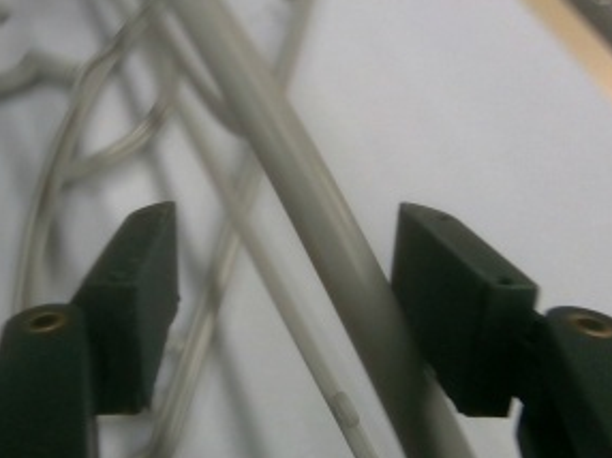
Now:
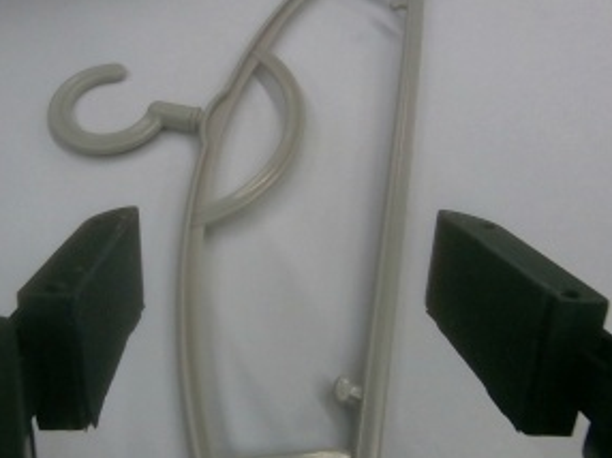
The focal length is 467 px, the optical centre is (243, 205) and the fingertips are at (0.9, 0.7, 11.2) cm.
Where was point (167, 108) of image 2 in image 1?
[46, 58]
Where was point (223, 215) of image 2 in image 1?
[84, 173]
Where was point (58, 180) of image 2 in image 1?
out of view
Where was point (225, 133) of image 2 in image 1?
[100, 94]
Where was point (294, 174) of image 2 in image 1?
[159, 142]
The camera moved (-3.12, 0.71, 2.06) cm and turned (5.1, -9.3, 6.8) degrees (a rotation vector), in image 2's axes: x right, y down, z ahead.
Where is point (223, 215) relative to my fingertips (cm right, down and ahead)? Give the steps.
In image 1: (84, 173)
Lens distortion: small
Corrected for the turn = (84, 173) rotated by (-5.1, 9.3, -6.8) degrees = (165, 229)
Shift in x = 165 − 223 = -58 px
Pixels from centre = 165 − 243 = -78 px
Depth = (focal length × move right − pixels from centre × move ahead) ÷ shift = (467 × (-3.12) − (-78) × 2.06) ÷ (-58) = (-1457.04 − (-160.68)) ÷ (-58) = -1296.36 ÷ (-58) = 22.4 cm
Right of the camera = (x − centre x) × depth ÷ focal length = (223 − 243) × 22.4 ÷ 467 = -1.0 cm
Down from the camera = (y − centre y) × depth ÷ focal length = (215 − 205) × 22.4 ÷ 467 = 0.5 cm
From the fingertips = (right, down, depth) − fingertips = (-1.0, 0.5, 22.4) − (0.9, 0.7, 11.2) = (-1.9, -0.2, 11.2) cm
If I closed now, would that point be between the fingertips? no
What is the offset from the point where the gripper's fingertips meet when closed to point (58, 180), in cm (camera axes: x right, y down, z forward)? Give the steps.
In image 1: out of view, so can't triangulate
Depth ≈ 22.7 cm
Right of the camera = (x − centre x) × depth ÷ focal length = (58 − 243) × 22.7 ÷ 467 = -9.0 cm
Down from the camera = (y − centre y) × depth ÷ focal length = (180 − 205) × 22.7 ÷ 467 = -1.2 cm
From the fingertips = (right, down, depth) − fingertips = (-9.0, -1.2, 22.7) − (0.9, 0.7, 11.2) = (-9.9, -1.9, 11.5) cm
If I closed now, would that point be between the fingertips? no
